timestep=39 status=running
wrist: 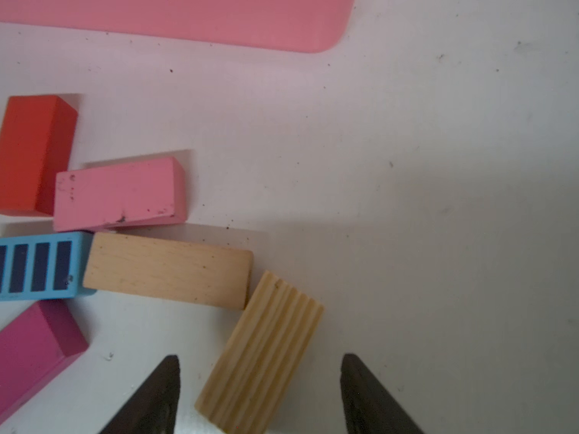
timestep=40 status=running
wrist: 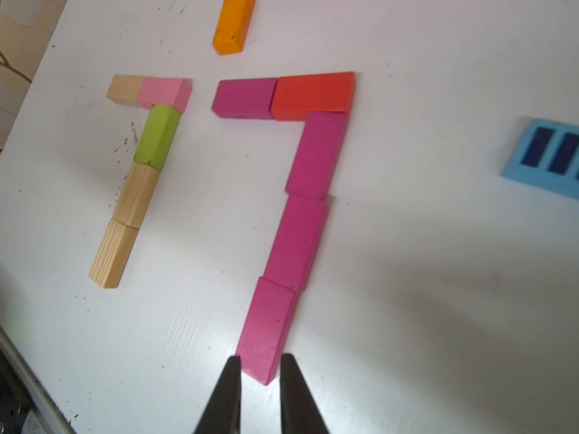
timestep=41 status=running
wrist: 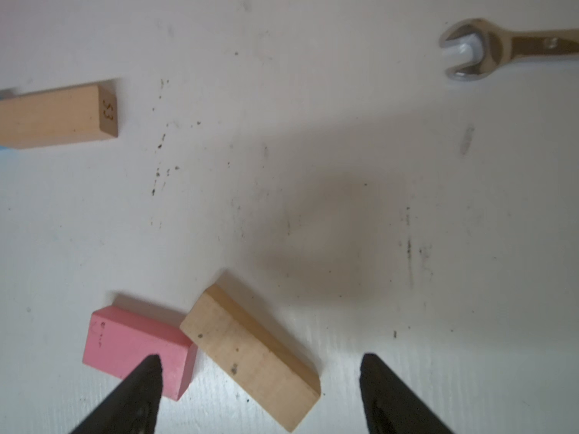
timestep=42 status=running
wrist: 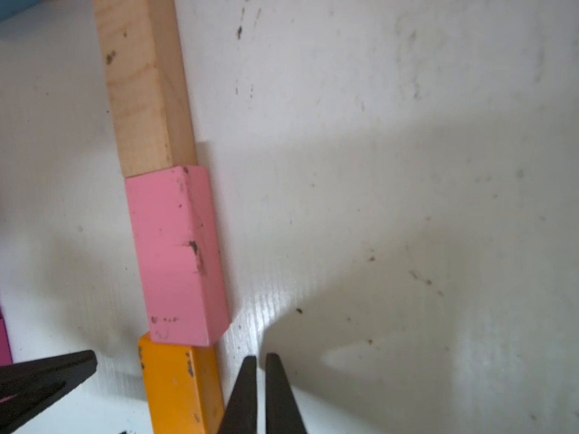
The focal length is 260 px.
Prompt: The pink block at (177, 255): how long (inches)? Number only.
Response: 2.4

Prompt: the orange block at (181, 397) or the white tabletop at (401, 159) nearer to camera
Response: white tabletop

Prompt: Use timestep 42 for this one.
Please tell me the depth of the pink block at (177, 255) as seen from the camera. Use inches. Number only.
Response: 3.6

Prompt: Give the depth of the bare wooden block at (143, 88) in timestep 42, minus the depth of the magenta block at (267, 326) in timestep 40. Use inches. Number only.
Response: -3.5

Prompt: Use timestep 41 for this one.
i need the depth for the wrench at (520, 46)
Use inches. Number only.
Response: 4.9

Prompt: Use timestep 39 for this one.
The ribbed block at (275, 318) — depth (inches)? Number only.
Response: 4.4

